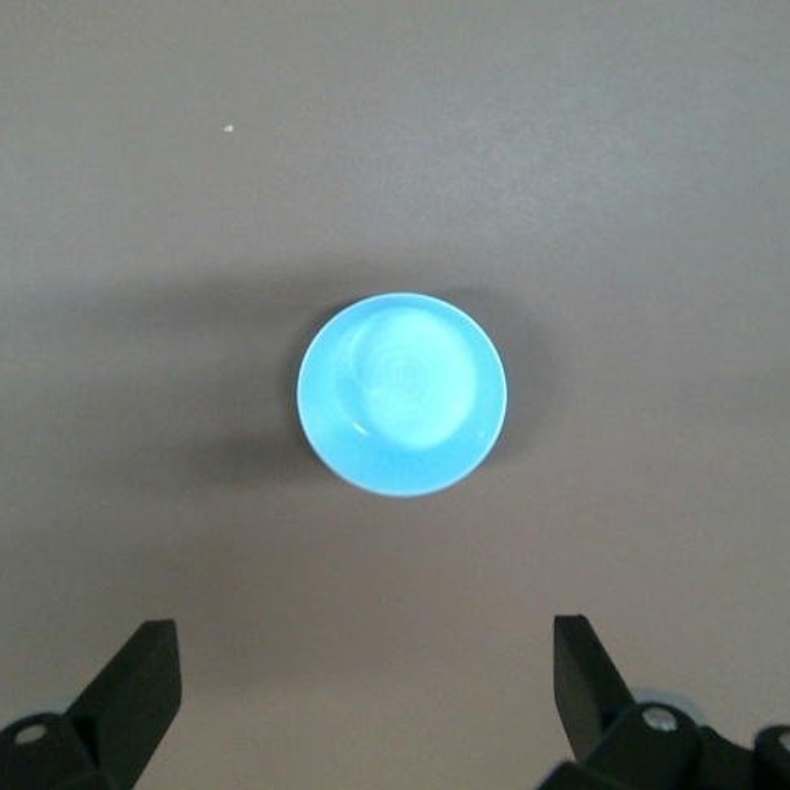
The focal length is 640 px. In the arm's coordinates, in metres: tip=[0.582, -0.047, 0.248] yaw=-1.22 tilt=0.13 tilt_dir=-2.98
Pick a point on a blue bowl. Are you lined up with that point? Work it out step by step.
Blue bowl: at (402, 385)
Going straight down, the gripper lands at: (397, 395)
Error right in the picture ≈ 0.002 m
Error up in the picture ≈ 0.007 m
Picture right, in the arm's axes = (cos(yaw), sin(yaw)) = (cos(-1.22), sin(-1.22)) = (0.344, -0.939)
Picture up, in the arm's axes = (-sin(yaw), cos(yaw)) = (0.939, 0.344)
Move = error right × picture right + error up × picture up = 0.002 × (0.344, -0.939) + 0.007 × (0.939, 0.344) = (0.007, 0.001) m
New position = tip + move = (0.582, -0.047) + (0.007, 0.001) = (0.589, -0.046) m
Length of the move = √(0.007² + 0.001²) = 0.007 m
Lined up (within 0.02 m)? 0.007 < 0.02, so yes
